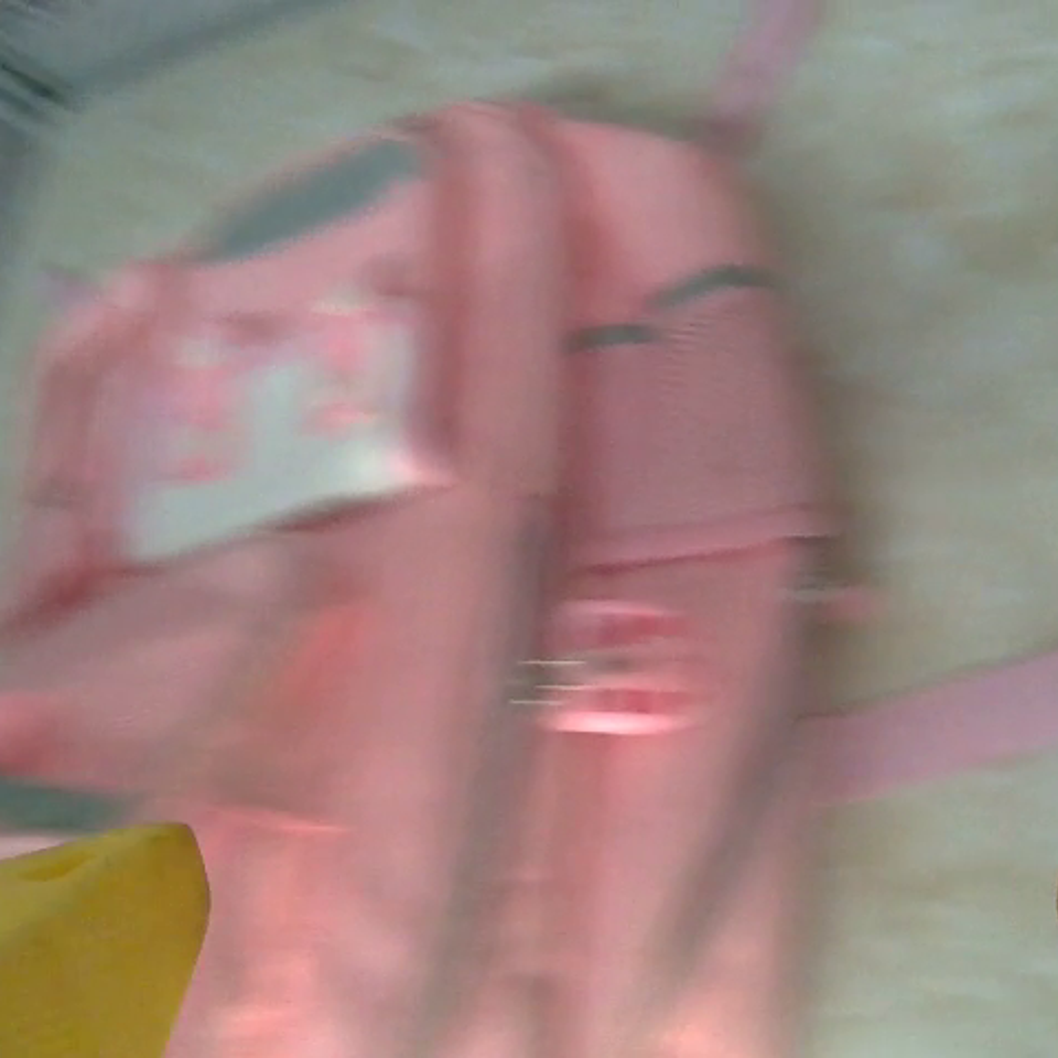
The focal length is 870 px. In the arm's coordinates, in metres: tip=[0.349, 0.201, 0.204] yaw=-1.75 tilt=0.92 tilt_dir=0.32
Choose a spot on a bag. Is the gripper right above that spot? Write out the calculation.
Bag: at (477, 554)
Going straight down, the gripper lands at: (983, 842)
Error right in the picture ≈ -0.102 m
Error up in the picture ≈ 0.075 m
Picture right, in the arm's axes = (cos(yaw), sin(yaw)) = (cos(-1.75), sin(-1.75)) = (-0.178, -0.984)
Picture up, in the arm's axes = (-sin(yaw), cos(yaw)) = (0.984, -0.178)
Move = error right · picture right + error up · picture up = -0.102 · (-0.178, -0.984) + 0.075 · (0.984, -0.178) = (0.092, 0.087) m
Goal = tip + move = (0.349, 0.201) + (0.092, 0.087) = (0.441, 0.288) m
Distance to move = √(0.092² + 0.087²) = 0.127 m
Lined up (within 0.02 m)? 0.127 ≥ 0.02, so no
